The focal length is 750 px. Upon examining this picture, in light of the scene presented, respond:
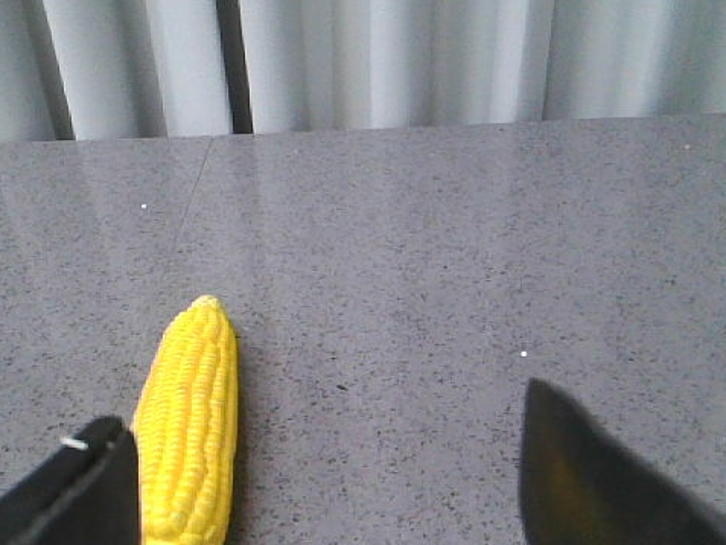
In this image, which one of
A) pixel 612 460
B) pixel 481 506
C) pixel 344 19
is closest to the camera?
pixel 612 460

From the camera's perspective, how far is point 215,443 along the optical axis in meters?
0.325

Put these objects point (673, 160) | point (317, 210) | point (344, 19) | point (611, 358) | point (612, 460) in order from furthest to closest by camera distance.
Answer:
point (344, 19)
point (673, 160)
point (317, 210)
point (611, 358)
point (612, 460)

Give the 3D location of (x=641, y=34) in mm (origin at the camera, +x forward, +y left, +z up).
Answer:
(680, -245, 211)

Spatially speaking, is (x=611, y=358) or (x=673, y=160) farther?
(x=673, y=160)

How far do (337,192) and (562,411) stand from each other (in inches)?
19.71

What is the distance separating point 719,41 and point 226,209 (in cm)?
47.0

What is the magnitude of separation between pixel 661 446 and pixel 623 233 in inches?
7.89

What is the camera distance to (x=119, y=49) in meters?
0.696

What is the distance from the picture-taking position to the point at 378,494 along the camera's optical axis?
1.157 ft

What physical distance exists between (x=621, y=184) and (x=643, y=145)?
8.2 centimetres

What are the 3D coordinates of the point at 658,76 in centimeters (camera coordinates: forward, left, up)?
(69.8, -26.7, 17.7)

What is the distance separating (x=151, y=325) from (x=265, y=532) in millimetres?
176

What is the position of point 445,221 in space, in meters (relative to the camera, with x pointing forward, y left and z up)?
(0.558, -0.061, 0.038)

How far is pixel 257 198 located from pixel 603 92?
351mm

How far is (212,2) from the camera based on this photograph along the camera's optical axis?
2.168 ft

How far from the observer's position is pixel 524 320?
45.8 centimetres

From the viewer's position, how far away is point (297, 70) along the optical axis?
70.7cm

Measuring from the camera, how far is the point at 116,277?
0.507 metres

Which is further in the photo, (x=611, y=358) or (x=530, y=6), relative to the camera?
(x=530, y=6)

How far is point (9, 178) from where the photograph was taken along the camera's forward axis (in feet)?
2.088

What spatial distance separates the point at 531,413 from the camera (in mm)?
117
